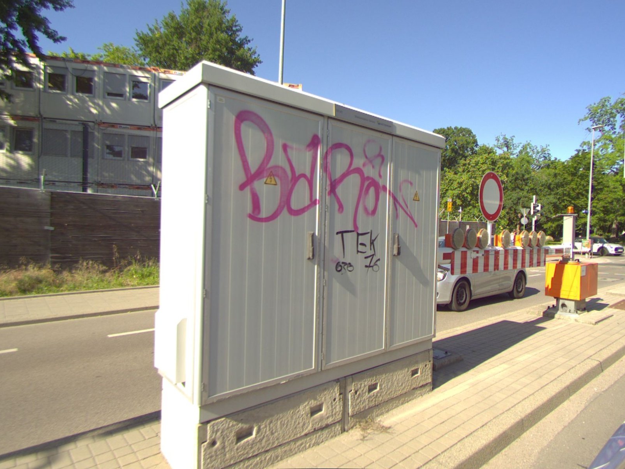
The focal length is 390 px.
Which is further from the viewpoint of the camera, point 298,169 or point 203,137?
point 298,169

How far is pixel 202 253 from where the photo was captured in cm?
199

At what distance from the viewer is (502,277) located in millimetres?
8318

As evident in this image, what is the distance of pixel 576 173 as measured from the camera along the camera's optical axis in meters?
47.3

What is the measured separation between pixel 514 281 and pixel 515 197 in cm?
4247

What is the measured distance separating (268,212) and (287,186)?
0.66ft

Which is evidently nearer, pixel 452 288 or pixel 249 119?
pixel 249 119

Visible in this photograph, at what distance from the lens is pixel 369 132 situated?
2757 millimetres

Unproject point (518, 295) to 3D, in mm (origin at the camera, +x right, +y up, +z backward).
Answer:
(4857, -1385, -9023)

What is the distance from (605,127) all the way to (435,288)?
215ft

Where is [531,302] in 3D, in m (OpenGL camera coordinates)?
(4.72, -1.41, -8.22)

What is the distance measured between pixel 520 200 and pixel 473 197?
1771cm

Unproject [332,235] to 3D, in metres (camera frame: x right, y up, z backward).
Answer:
(0.13, 0.00, -2.55)

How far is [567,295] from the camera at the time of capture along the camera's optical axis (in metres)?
6.17

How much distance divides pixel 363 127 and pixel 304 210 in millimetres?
757

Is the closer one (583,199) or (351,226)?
(351,226)

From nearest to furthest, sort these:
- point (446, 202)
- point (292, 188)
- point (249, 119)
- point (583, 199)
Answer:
point (249, 119), point (292, 188), point (446, 202), point (583, 199)

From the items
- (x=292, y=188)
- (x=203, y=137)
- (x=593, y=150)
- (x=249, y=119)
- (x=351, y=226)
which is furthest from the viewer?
(x=593, y=150)

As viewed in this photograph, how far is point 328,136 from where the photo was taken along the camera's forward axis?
8.20 feet

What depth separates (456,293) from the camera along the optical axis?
723 cm

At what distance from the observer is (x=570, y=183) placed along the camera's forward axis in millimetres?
46203

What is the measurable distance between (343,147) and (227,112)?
2.75ft

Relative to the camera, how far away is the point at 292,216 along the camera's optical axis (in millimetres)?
2342
